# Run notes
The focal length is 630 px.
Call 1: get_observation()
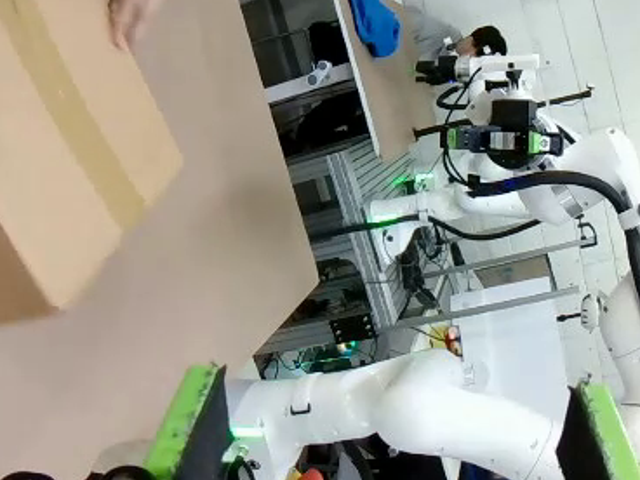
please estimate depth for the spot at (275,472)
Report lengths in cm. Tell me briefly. Depth: 66.5 cm.
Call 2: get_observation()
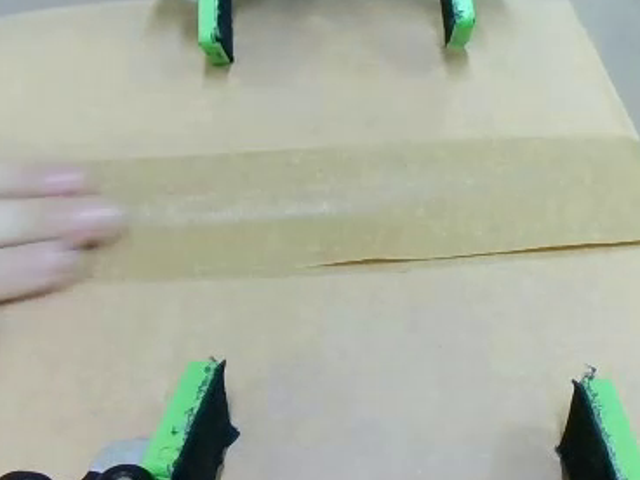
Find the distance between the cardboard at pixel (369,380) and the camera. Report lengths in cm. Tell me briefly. Approximately 14.9 cm.
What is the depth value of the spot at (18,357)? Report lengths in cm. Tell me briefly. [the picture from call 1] 51.1 cm.
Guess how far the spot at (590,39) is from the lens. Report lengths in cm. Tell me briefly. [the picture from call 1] I'd estimate 420.1 cm.
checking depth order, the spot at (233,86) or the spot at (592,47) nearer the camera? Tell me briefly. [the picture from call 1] Looks like the spot at (233,86).
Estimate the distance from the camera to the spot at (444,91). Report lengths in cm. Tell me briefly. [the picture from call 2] Roughly 20.8 cm.
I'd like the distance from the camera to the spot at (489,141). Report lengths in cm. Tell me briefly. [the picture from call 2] 19.3 cm, roughly.
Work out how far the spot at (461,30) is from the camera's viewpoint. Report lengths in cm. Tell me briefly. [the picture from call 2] 20.6 cm or so.
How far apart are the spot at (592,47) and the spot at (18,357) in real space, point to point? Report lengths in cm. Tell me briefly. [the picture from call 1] 461.8 cm or so.
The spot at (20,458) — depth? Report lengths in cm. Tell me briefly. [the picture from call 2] Estimated at 13.8 cm.
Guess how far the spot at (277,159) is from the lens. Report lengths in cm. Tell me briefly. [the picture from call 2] Maybe 19.0 cm.
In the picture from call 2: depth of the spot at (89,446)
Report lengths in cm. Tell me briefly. I'd say 14.0 cm.
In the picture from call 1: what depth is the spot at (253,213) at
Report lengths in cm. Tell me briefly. 101.2 cm.
